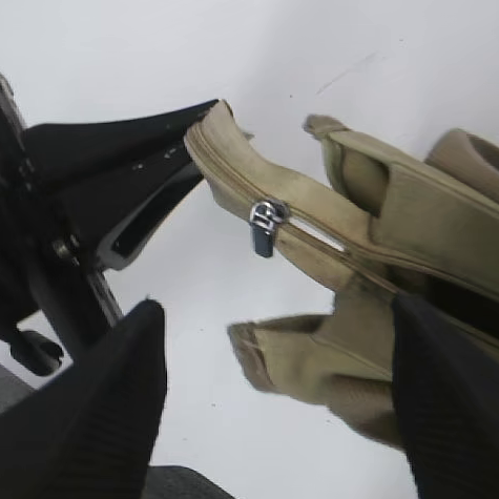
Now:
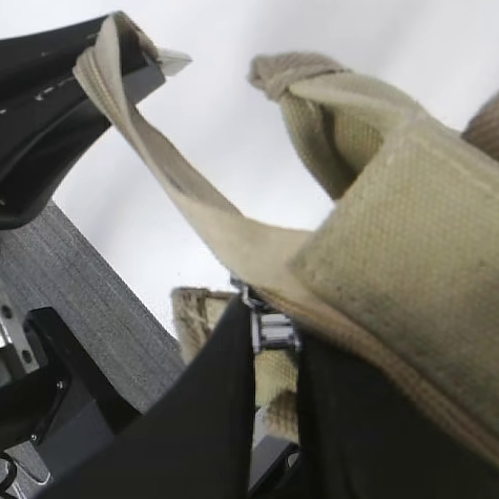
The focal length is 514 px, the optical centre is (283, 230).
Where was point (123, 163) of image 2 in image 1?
hidden
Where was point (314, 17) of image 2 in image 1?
[259, 140]
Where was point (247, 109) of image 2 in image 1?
[206, 217]
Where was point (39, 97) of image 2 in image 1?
[169, 153]
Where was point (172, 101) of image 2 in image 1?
hidden
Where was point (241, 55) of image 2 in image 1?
hidden
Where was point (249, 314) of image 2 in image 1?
on the gripper
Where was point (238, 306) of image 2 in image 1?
on the gripper
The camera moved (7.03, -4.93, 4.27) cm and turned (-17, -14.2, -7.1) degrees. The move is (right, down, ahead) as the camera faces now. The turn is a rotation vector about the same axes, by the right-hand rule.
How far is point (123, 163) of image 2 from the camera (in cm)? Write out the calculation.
In image 1: hidden, so can't triangulate
Depth ≈ 41.9 cm
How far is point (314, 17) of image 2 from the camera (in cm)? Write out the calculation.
In image 1: (259, 140)
Lens distortion: small
Corrected for the turn = (259, 140) rotated by (17, 14.2, 7.1) degrees = (416, -30)
Shift in x = 416 - 314 = 102 px
Pixels from centre = 416 - 283 = 133 px
Depth = (focal length × move right - pixels from centre × move ahead) / shift = (514 × 7.03 - 133 × 4.27) / 102 = (3613.42 - 567.91) / 102 = 3045.51 / 102 = 29.9 cm
